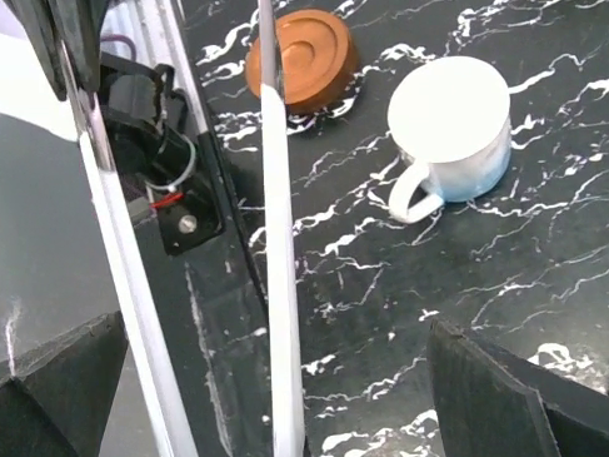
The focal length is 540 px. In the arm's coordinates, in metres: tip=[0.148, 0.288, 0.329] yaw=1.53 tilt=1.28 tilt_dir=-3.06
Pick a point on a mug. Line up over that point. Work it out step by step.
Mug: pixel (448, 108)
Spot straight below the gripper: (437, 422)
Offset right in the image ~ 0.043 m
Offset up in the image ~ 0.212 m
Image right, in the arm's axes = (cos(yaw), sin(yaw)) = (cos(1.53), sin(1.53)) = (0.041, 0.999)
Image up, in the arm's axes = (-sin(yaw), cos(yaw)) = (-0.999, 0.041)
Move = offset right * image right + offset up * image up = 0.043 * (0.041, 0.999) + 0.212 * (-0.999, 0.041) = (-0.210, 0.052) m
Target = tip + move = (0.148, 0.288) + (-0.210, 0.052) = (-0.062, 0.340) m
Distance to move = sqrt((-0.210)**2 + 0.052**2) = 0.216 m
Already lined up (within 0.02 m)? 0.216 >= 0.02, so no
